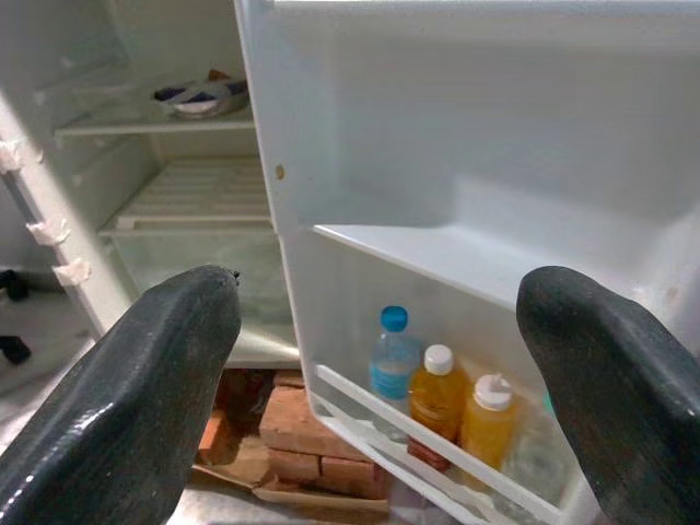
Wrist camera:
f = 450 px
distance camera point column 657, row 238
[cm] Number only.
30.8
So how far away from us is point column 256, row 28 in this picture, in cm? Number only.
36.2
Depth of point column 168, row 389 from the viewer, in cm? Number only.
6.6
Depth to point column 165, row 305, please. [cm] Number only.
7.3
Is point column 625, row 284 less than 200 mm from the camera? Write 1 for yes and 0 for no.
0
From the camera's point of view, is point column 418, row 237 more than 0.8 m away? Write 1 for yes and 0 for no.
0
